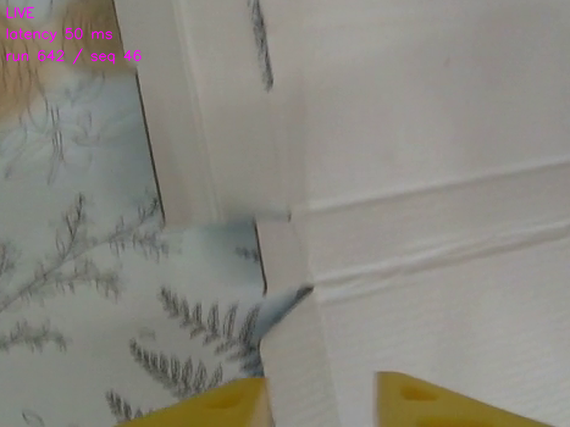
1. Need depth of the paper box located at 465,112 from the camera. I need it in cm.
Estimated at 18.4 cm.
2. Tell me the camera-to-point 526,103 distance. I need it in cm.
19.0 cm or so.
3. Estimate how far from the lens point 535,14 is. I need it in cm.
The camera is 19.1 cm from point 535,14.
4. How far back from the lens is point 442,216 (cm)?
The camera is 18.1 cm from point 442,216.
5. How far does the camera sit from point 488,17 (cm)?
I'd say 18.7 cm.
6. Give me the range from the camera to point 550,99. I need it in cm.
Point 550,99 sits about 19.2 cm away.
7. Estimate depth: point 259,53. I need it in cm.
About 16.9 cm from the camera.
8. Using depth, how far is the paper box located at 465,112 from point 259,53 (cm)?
Looks like 8.3 cm.
